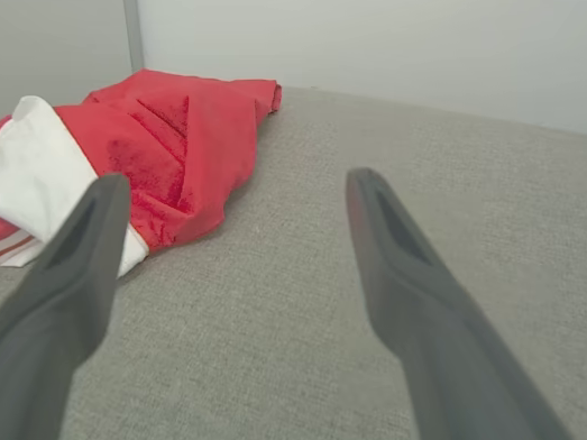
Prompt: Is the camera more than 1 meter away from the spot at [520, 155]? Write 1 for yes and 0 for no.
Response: 0

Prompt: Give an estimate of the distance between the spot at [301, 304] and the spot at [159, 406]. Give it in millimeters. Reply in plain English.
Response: The distance of the spot at [301, 304] from the spot at [159, 406] is about 85 millimeters.

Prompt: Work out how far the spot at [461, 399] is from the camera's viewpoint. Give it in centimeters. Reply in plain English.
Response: The estimated depth of the spot at [461, 399] from the camera is 6.7 centimeters.

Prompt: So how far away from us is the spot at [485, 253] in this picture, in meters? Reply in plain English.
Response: The camera is separated from the spot at [485, 253] by 0.325 meters.

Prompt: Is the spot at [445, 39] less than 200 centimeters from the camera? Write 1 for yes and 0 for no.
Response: 1

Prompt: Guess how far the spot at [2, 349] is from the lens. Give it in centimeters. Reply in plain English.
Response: The z-distance from the camera to the spot at [2, 349] is 6.9 centimeters.

